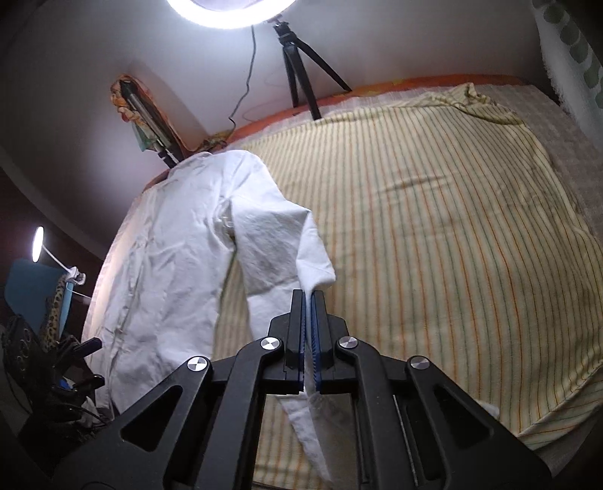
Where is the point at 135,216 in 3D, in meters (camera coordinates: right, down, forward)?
(-0.487, -0.057, 0.542)

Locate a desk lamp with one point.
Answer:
(38, 245)

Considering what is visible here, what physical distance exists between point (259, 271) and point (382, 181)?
0.15 m

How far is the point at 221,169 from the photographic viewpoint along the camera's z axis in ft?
1.31

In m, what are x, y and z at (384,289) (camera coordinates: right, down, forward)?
(0.063, 0.041, 0.169)

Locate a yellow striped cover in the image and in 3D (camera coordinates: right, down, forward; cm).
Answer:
(433, 226), at (11.3, -0.9, 17.8)

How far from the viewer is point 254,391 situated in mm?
53

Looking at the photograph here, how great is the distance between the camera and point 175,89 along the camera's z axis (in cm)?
41.8

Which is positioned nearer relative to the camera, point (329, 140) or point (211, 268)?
point (211, 268)

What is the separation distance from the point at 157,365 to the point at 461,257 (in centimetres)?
33.9

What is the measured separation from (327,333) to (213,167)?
426mm

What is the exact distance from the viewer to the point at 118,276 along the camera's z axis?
0.36 meters

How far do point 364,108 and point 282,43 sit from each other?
19.1 cm

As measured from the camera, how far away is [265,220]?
21.6cm

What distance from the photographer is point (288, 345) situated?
0.08 metres

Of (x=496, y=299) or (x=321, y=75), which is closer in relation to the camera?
(x=496, y=299)

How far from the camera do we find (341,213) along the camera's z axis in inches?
9.03

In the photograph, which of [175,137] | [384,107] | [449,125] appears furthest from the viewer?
[175,137]

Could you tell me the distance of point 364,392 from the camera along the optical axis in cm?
5.2
